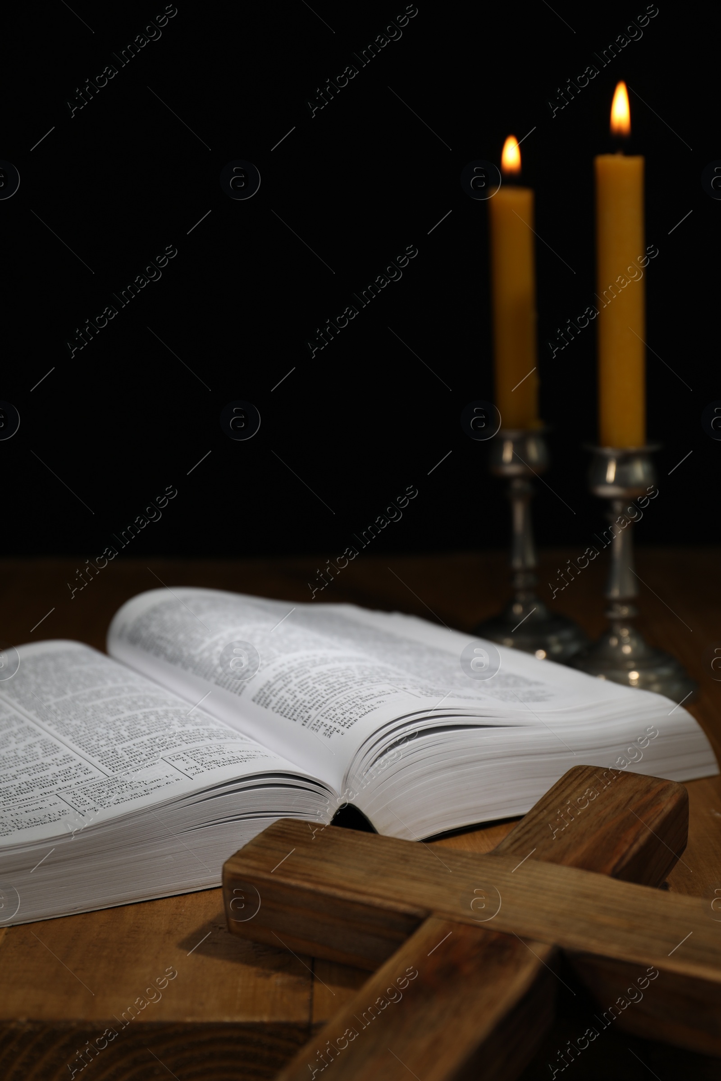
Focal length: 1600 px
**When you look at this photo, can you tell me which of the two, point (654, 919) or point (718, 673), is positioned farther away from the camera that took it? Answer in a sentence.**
Of point (654, 919) and point (718, 673), the one sitting further away is point (718, 673).

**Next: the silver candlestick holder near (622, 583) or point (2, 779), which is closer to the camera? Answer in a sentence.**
Of the silver candlestick holder near (622, 583) and point (2, 779), nearest the camera position is point (2, 779).

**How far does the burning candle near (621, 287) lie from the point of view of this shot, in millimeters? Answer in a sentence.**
From where the picture was taken, the burning candle near (621, 287) is about 676 mm away.

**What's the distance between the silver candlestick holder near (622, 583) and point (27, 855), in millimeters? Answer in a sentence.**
The vector from the silver candlestick holder near (622, 583) to point (27, 855) has a length of 298 mm.

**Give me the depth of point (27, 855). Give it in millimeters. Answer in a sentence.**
The distance from the camera to point (27, 855) comes out to 526 mm.

